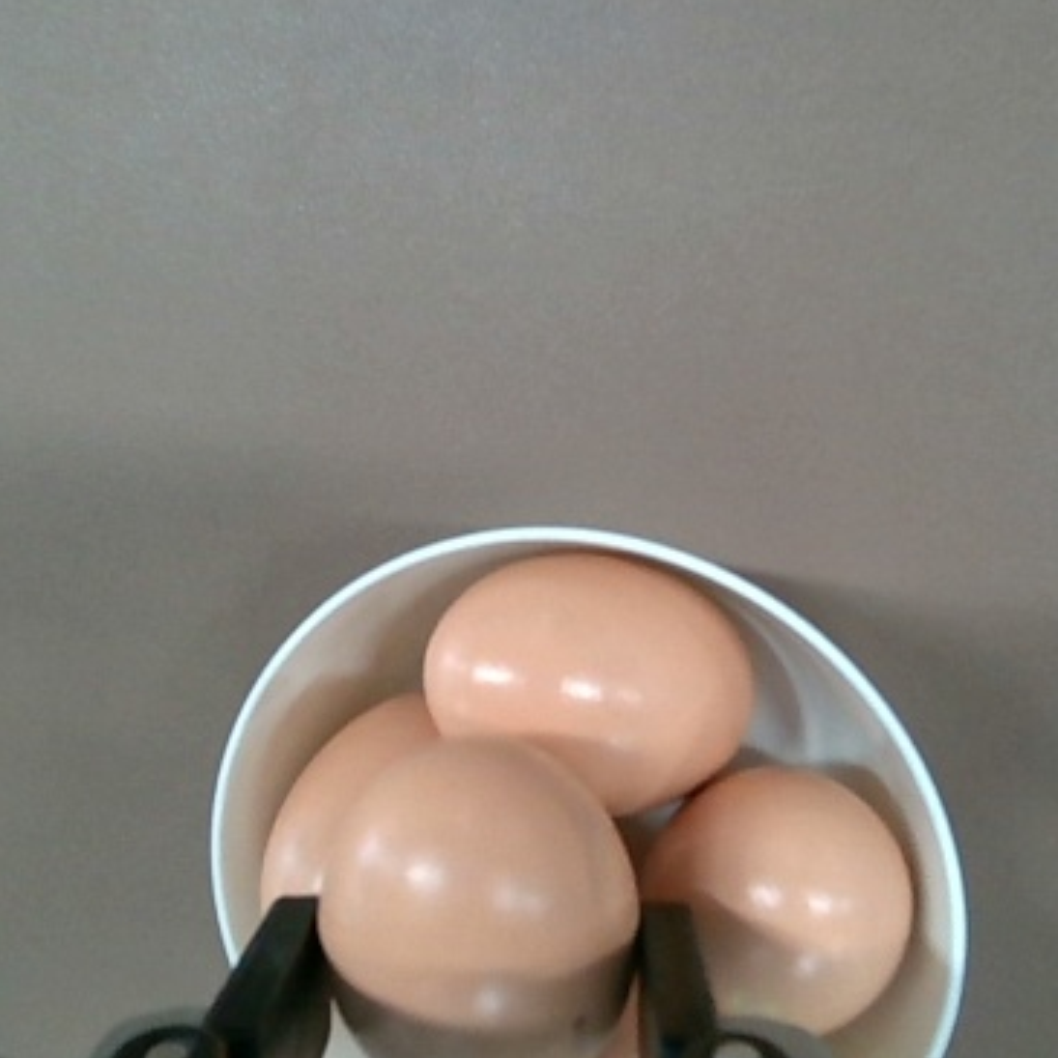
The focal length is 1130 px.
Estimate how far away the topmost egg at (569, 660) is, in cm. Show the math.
Actual span ≈ 4.8 cm
Edge pixels: (452, 605), (741, 740)
Apparent span = √((741 − 452)² + (740 − 605)²) = 319 px
Distance = focal length × actual span ÷ apparent span = 1130 × 4.8 ÷ 319 = 17.0 cm
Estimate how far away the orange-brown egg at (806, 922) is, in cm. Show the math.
Actual span ≈ 3.9 cm
Edge pixels: (713, 782), (862, 1007)
Apparent span = √((862 − 713)² + (1007 − 782)²) = 270 px
Distance = focal length × actual span ÷ apparent span = 1130 × 3.9 ÷ 270 = 16.3 cm
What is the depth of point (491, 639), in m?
0.164
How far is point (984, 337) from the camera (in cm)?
19.2
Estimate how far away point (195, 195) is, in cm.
22.0
